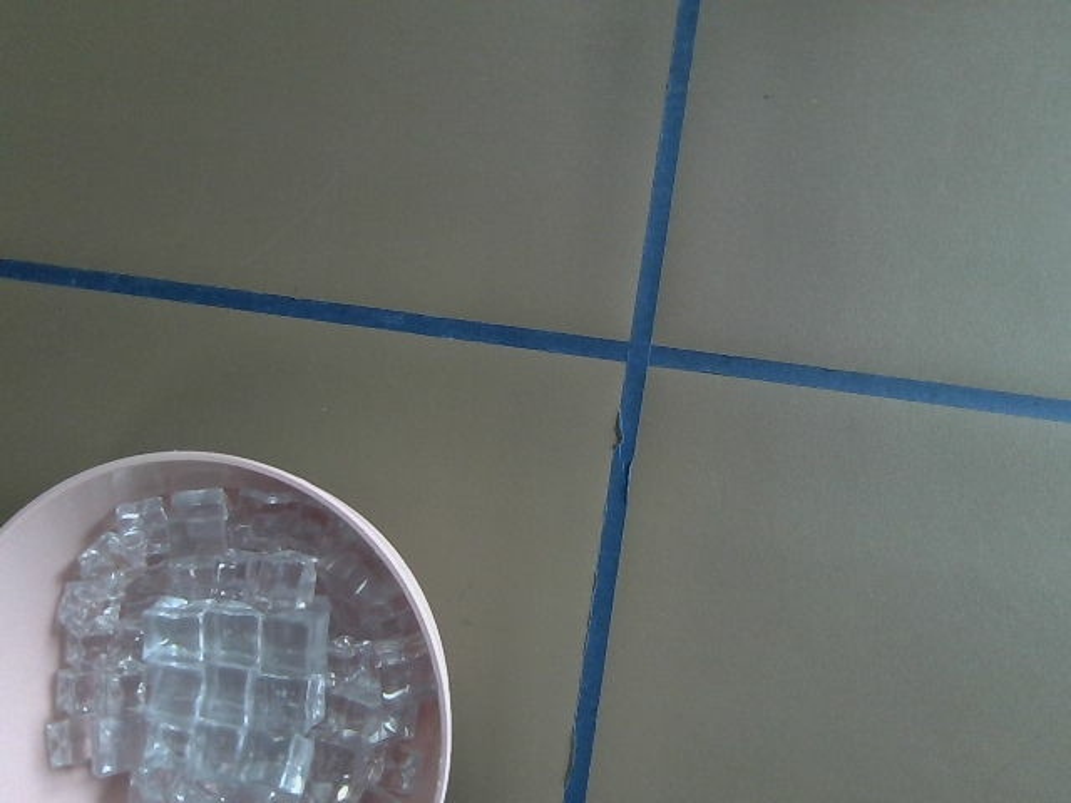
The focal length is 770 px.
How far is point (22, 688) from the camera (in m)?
0.329
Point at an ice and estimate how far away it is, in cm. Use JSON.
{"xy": [69, 735], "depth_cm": 33.2}
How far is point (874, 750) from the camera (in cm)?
35.9
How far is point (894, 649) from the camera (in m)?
0.360
